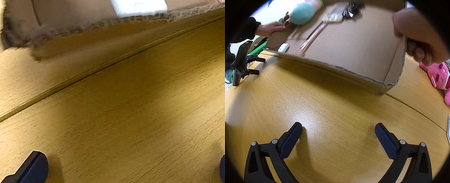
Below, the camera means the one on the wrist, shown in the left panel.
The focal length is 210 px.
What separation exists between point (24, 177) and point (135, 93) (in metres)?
0.09

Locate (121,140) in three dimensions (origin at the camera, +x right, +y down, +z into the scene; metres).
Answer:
(0.005, 0.031, 0.127)

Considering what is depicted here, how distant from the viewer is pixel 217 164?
0.12 m

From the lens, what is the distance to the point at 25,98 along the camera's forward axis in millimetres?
144

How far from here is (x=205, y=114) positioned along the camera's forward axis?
132 mm

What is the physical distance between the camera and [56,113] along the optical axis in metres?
0.14

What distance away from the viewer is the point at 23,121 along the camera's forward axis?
136 mm

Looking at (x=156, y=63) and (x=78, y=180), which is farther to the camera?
(x=156, y=63)

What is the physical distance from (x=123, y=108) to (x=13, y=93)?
85 mm

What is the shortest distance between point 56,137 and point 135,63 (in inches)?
3.18

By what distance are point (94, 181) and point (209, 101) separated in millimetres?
97

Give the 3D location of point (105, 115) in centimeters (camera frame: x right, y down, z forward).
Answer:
(-0.5, 1.6, 13.7)

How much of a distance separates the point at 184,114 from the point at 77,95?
76 mm

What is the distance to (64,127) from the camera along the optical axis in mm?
133

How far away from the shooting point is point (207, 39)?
17.0 cm

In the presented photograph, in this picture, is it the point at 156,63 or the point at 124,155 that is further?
the point at 156,63

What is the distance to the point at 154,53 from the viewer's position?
162mm

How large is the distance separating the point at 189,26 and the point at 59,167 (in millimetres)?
161

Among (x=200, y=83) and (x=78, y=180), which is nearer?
(x=78, y=180)

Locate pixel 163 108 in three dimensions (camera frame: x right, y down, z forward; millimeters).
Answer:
(34, 12, 137)

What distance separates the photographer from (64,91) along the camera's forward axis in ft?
0.48
